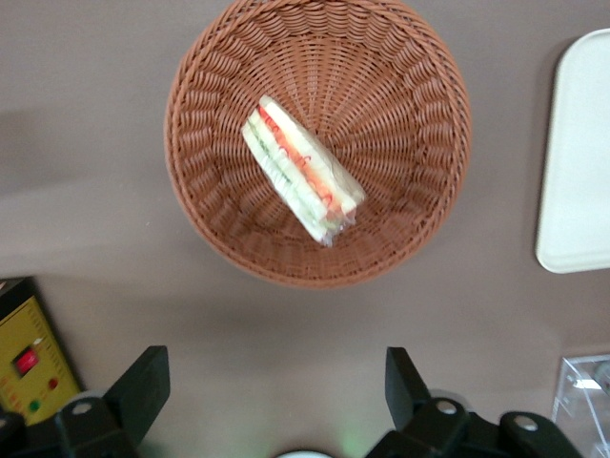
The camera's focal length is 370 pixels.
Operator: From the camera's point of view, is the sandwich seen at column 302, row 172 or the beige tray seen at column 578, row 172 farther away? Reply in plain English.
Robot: The farther one is the beige tray.
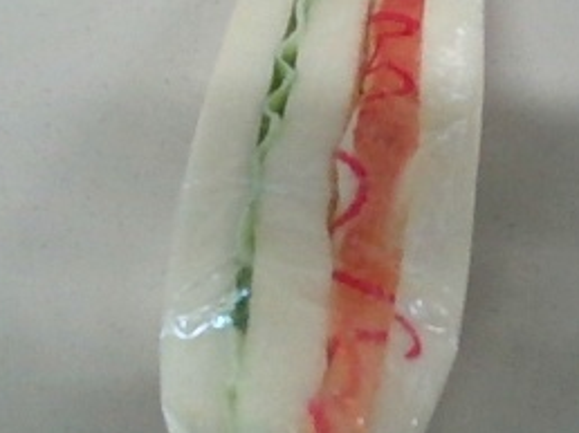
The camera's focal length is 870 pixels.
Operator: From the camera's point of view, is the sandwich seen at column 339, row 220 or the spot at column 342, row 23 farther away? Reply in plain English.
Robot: The farther one is the spot at column 342, row 23.
